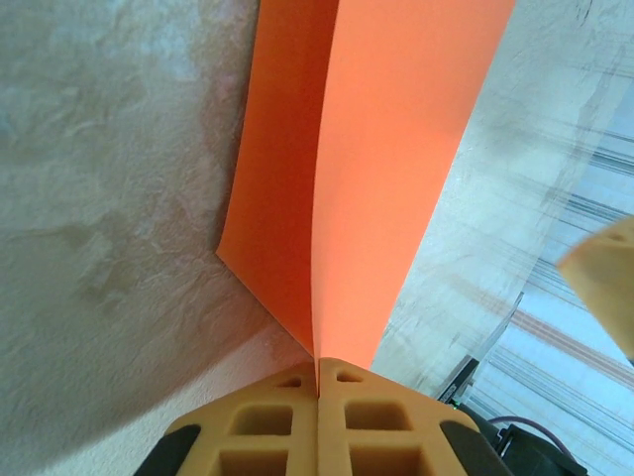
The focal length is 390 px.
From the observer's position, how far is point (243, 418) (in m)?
0.071

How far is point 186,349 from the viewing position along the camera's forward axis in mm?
84

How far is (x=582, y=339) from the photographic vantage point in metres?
0.623

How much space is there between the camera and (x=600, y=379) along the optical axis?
62.1 centimetres

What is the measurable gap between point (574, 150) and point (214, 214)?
40.0 centimetres

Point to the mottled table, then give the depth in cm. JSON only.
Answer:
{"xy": [99, 198], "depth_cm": 5.5}

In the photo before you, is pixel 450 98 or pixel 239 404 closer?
pixel 239 404

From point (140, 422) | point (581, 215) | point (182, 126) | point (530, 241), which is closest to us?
point (182, 126)

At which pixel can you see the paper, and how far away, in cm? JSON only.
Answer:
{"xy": [396, 169], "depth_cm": 11.6}

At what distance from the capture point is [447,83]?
116 millimetres

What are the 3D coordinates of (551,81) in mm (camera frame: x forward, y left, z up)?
(202, -126, 81)

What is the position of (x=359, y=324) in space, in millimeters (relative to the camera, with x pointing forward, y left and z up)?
(149, -18, -34)

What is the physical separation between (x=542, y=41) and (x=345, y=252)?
0.135 metres

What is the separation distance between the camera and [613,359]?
603mm

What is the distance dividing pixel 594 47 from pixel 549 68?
83 millimetres

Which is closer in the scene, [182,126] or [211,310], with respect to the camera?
[182,126]

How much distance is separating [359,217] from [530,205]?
0.901 ft

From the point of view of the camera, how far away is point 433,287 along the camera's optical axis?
211 millimetres

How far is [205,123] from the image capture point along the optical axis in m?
0.063
